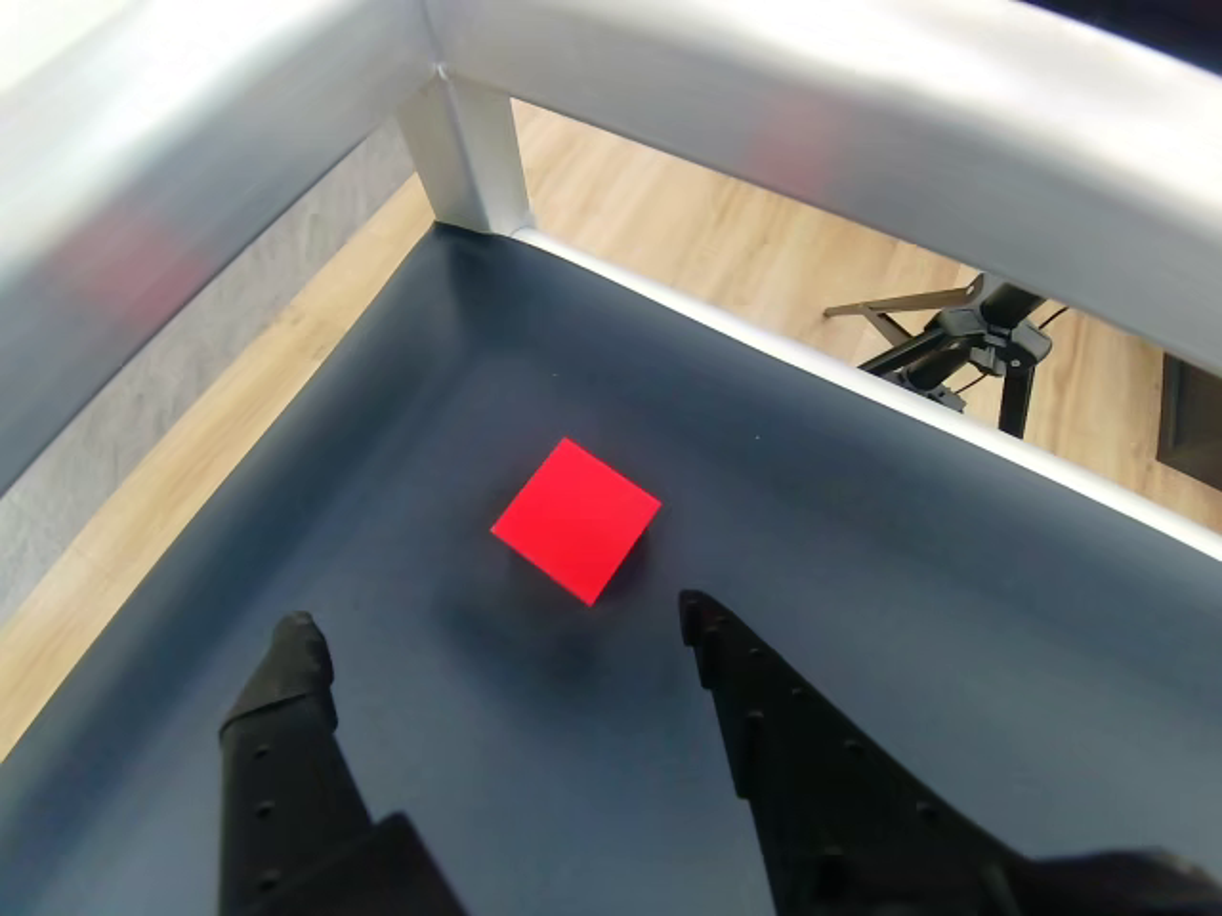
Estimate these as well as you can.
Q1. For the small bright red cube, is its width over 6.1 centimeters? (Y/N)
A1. N

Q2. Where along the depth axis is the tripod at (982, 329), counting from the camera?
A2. 40.8 centimeters

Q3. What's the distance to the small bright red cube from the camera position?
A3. 11.2 centimeters

